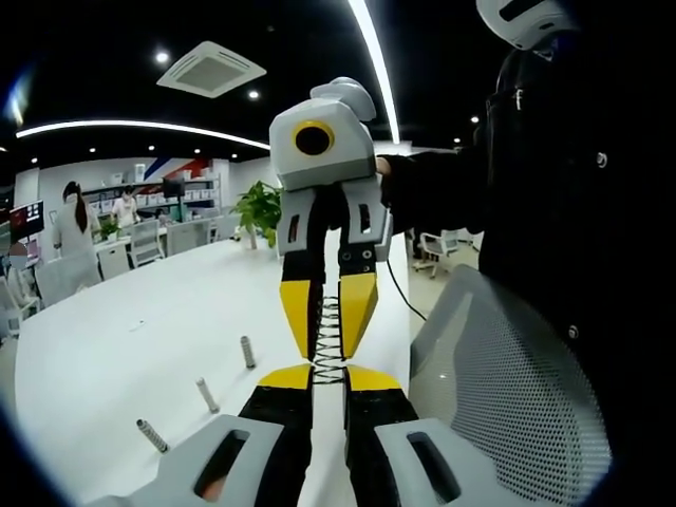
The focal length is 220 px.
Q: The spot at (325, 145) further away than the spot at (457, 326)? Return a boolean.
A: false
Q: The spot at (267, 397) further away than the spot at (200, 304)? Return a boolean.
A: false
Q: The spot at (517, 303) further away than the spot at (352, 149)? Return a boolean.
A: true
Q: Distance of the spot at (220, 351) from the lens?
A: 0.344 m
